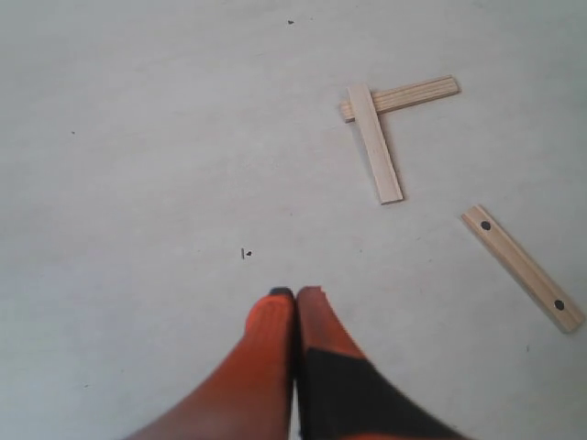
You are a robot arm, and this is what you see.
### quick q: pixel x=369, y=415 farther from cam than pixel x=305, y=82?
No.

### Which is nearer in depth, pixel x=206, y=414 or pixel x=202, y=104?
Pixel x=206, y=414.

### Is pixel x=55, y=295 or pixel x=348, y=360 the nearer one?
Pixel x=348, y=360.

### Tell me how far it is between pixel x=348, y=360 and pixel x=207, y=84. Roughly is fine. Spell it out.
Thirty-seven centimetres.

